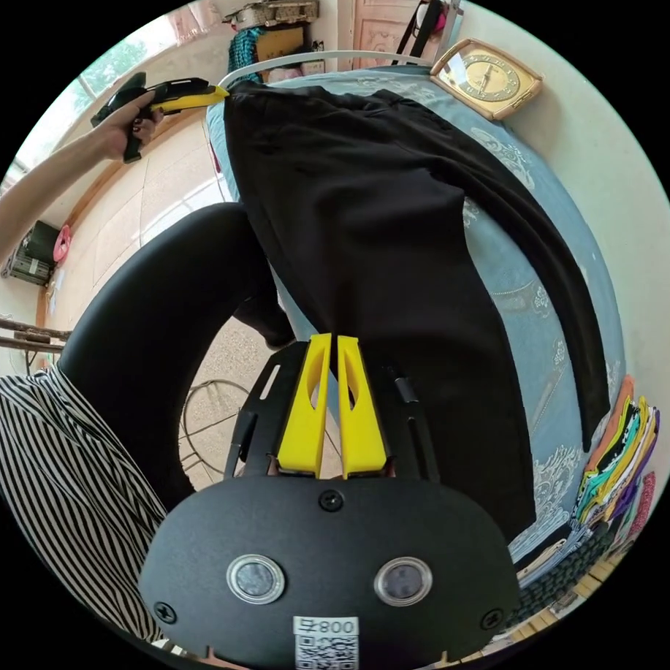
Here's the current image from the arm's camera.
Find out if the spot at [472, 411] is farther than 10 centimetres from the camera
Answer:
yes
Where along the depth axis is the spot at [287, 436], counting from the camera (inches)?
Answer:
approx. 2.5 inches
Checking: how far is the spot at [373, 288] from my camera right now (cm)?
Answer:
approx. 19.3 centimetres
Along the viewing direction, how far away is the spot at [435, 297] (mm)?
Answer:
approx. 199 millimetres
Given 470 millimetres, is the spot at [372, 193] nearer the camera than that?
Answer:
yes
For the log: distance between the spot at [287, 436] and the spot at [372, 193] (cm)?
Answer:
approx. 26.0 centimetres
